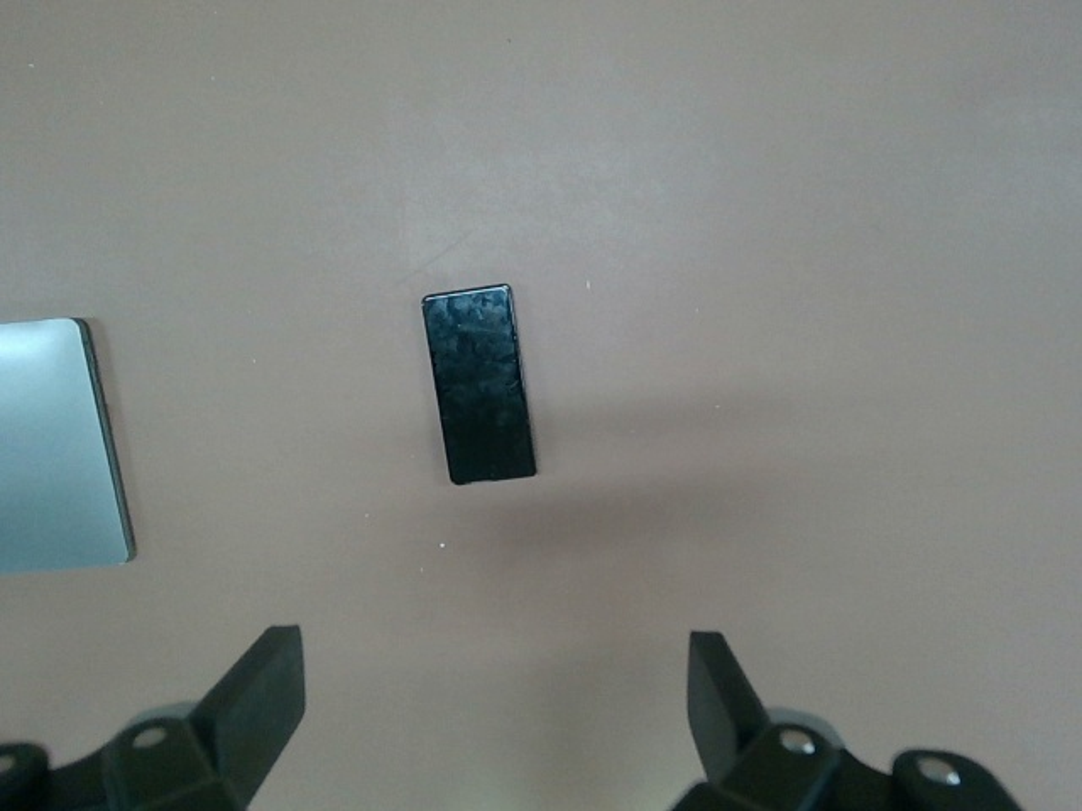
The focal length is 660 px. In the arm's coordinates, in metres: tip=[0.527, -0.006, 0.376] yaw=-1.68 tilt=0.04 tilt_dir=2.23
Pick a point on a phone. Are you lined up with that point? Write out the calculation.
Phone: at (470, 330)
Where the gripper would land: (540, 415)
Gap right in the image ≈ -0.055 m
Gap up in the image ≈ 0.070 m
Image right, in the arm's axes = (cos(yaw), sin(yaw)) = (cos(-1.68), sin(-1.68)) = (-0.109, -0.994)
Image up, in the arm's axes = (-sin(yaw), cos(yaw)) = (0.994, -0.109)
Move = gap right · image right + gap up · image up = -0.055 · (-0.109, -0.994) + 0.070 · (0.994, -0.109) = (0.076, 0.047) m
Goal = tip + move = (0.527, -0.006) + (0.076, 0.047) = (0.603, 0.041) m
Length of the move = √(0.076² + 0.047²) = 0.089 m
Lined up (within 0.02 m)? 0.089 ≥ 0.02, so no
